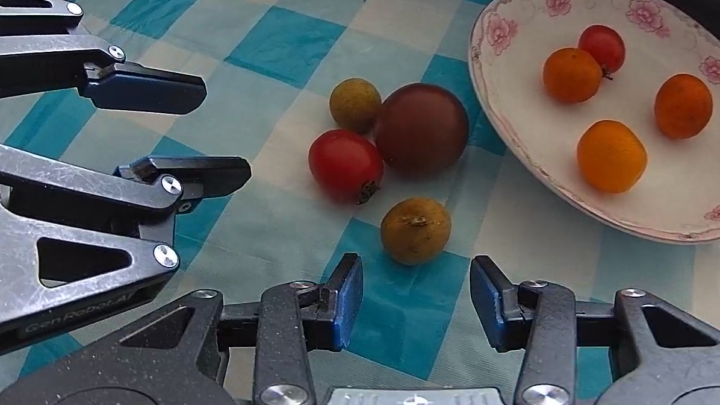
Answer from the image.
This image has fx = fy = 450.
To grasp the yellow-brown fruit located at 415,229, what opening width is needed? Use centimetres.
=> That'd be about 2.9 cm.
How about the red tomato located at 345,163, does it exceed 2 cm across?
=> Yes.
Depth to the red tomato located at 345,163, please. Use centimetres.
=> I'd say 17.9 cm.
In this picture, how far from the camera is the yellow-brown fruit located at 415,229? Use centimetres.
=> 16.4 cm from the camera.
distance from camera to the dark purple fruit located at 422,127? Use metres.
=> Looks like 0.181 m.
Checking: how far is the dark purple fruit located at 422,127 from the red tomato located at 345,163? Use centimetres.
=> That's roughly 3.4 cm.
